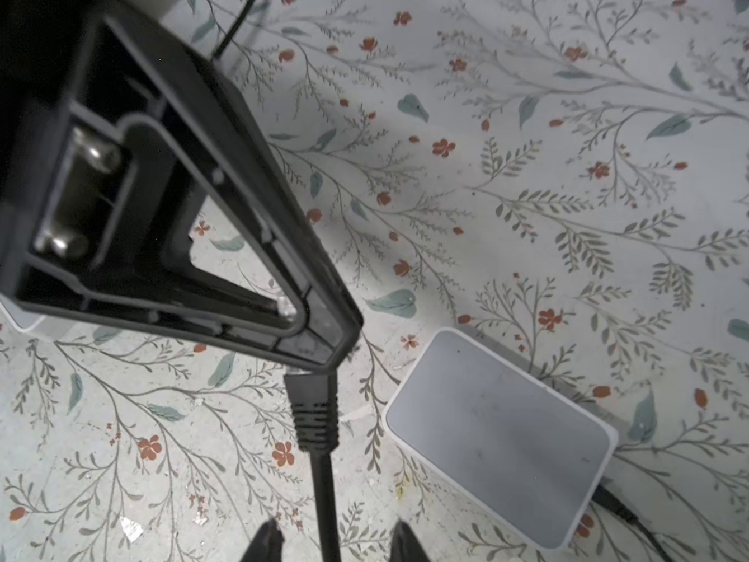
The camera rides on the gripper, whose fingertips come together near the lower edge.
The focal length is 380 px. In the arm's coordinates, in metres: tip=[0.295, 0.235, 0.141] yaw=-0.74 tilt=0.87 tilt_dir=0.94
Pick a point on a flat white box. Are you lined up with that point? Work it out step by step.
Flat white box: pixel (498, 435)
Going straight down, the gripper lands at: (339, 534)
Offset right in the picture ≈ 0.075 m
Offset up in the picture ≈ 0.037 m
Picture right, in the arm's axes = (cos(yaw), sin(yaw)) = (cos(-0.74), sin(-0.74)) = (0.738, -0.674)
Picture up, in the arm's axes = (-sin(yaw), cos(yaw)) = (0.674, 0.738)
Move = offset right × picture right + offset up × picture up = 0.075 × (0.738, -0.674) + 0.037 × (0.674, 0.738) = (0.080, -0.023) m
New position = tip + move = (0.295, 0.235) + (0.080, -0.023) = (0.375, 0.212) m
Distance to move = √(0.080² + (-0.023)²) = 0.083 m
Lined up (within 0.02 m)? 0.083 ≥ 0.02, so no
